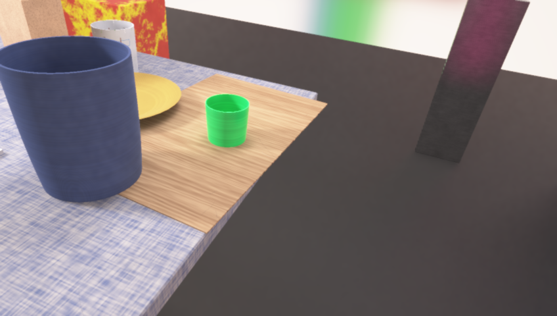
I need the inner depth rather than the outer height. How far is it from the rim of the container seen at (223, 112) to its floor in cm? Roughly 6.2 centimeters
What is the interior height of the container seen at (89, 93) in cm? Roughly 16.7 centimeters
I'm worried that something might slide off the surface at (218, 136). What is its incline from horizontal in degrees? Roughly 86 deg
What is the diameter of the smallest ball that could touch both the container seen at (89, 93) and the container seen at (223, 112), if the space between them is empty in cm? Roughly 10.9 centimeters
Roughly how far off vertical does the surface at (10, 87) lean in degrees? Roughly 0 deg
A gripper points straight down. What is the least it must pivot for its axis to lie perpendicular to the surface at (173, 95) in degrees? Roughly 25 deg
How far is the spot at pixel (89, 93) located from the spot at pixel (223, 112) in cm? Roughly 20.6 centimeters
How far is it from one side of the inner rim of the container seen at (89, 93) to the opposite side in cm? Roughly 13.2 centimeters
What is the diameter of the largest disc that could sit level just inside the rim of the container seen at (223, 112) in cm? Roughly 6.8 centimeters
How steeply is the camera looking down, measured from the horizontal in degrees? Roughly 33 deg
